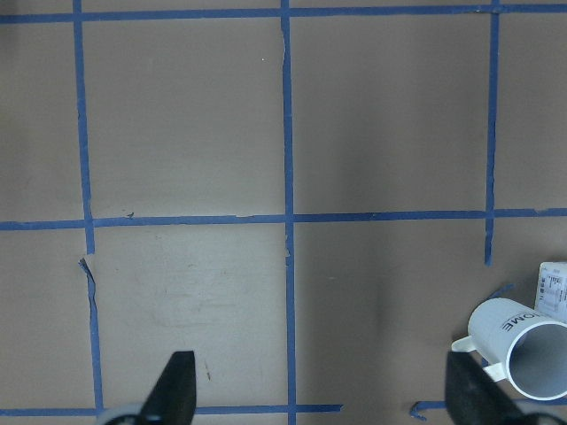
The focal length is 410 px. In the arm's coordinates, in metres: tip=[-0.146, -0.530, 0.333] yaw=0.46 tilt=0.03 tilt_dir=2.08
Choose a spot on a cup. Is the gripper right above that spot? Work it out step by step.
Cup: pixel (532, 363)
Where the gripper would land: (296, 240)
Gap right in the image ≈ 0.267 m
Gap up in the image ≈ -0.138 m
Image right, in the arm's axes = (cos(yaw), sin(yaw)) = (cos(0.46), sin(0.46)) = (0.896, 0.444)
Image up, in the arm's axes = (-sin(yaw), cos(yaw)) = (-0.444, 0.896)
Move = gap right * image right + gap up * image up = 0.267 * (0.896, 0.444) + (-0.138) * (-0.444, 0.896) = (0.301, -0.005) m
Target = tip + move = (-0.146, -0.530) + (0.301, -0.005) = (0.155, -0.535) m
Distance to move = sqrt(0.301^2 + (-0.005)^2) = 0.301 m
Lined up (within 0.02 m)? 0.301 >= 0.02, so no
